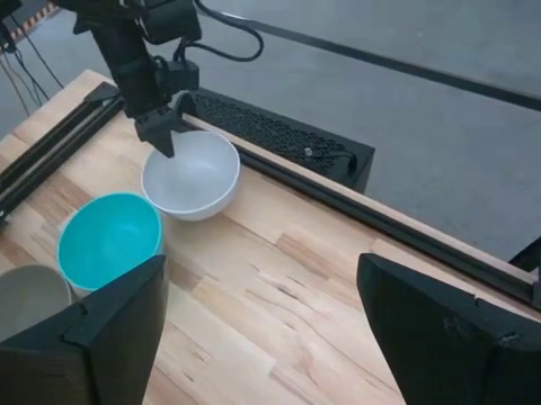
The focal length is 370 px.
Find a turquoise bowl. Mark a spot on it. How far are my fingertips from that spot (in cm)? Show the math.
Where the fingertips would meet: pixel (263, 267), depth ~ 10.9 cm
Turquoise bowl: pixel (109, 241), depth ~ 56.5 cm
Forward = object depth - fingertip depth = 56.5 - 10.9 = 45.6 cm
Right of the fingertips ~ -19.3 cm
Down from the fingertips ~ 3.7 cm
Total distance = sqrt(forward**2 + right**2 + down**2) = sqrt(45.6**2 + (-19.3)**2 + 3.7**2) = 49.7 cm
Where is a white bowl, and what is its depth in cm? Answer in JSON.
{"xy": [189, 181], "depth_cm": 59.5}
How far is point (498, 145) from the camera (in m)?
1.58
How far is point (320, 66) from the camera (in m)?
2.04
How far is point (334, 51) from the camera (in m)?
2.09
